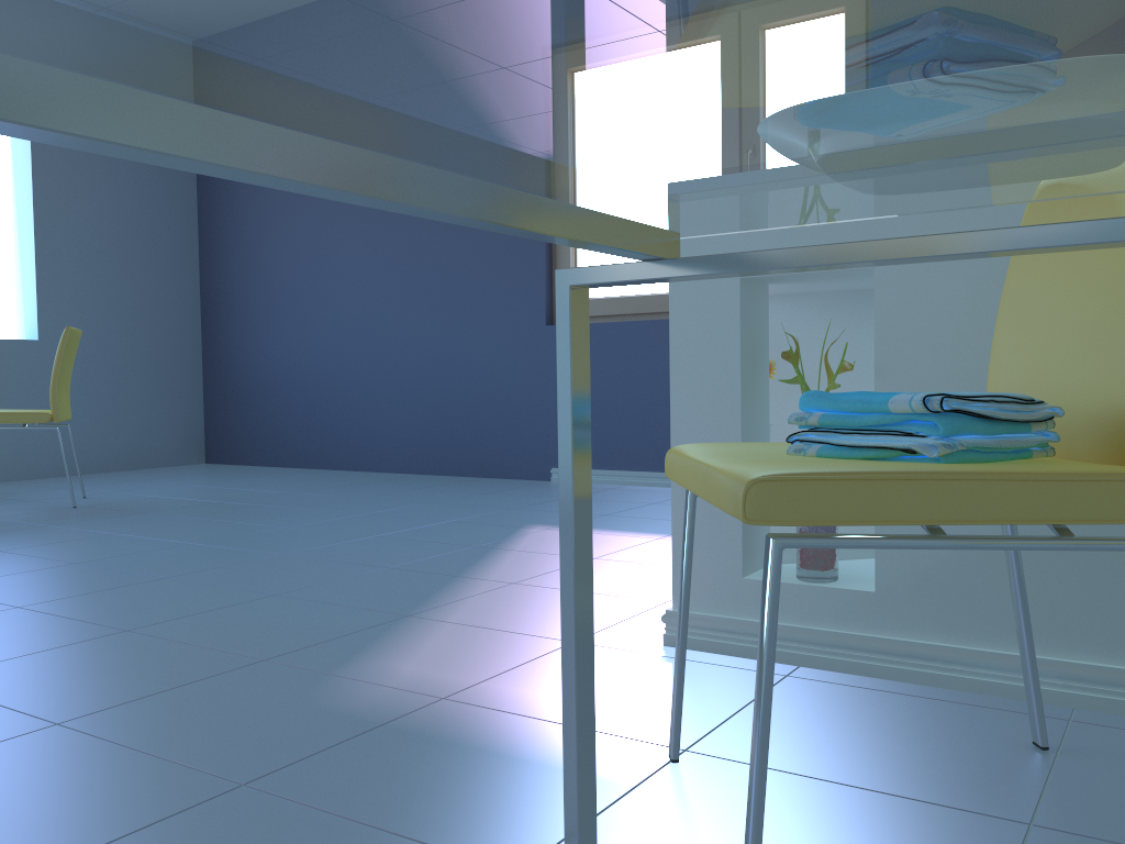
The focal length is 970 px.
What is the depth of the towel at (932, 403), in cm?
97.7
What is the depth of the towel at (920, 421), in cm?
97.9
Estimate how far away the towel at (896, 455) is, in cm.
98.3
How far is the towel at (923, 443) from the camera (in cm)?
97.7
